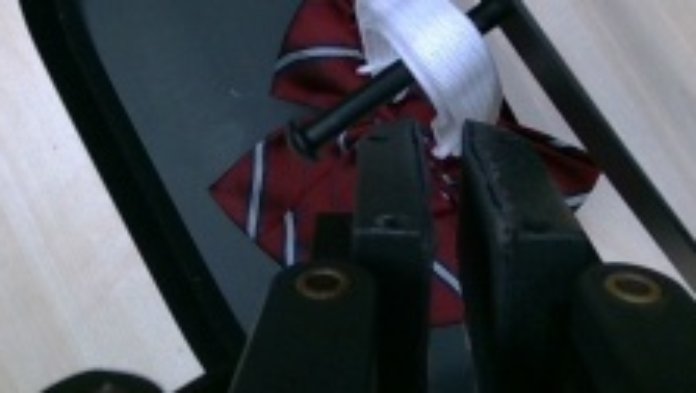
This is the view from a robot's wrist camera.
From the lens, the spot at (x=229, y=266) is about 298 mm away.
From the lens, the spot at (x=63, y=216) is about 306 mm away.
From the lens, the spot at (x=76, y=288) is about 306 mm away.
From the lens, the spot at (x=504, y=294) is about 75 mm away.
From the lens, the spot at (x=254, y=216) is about 290 mm away.
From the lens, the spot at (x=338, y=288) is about 70 mm away.
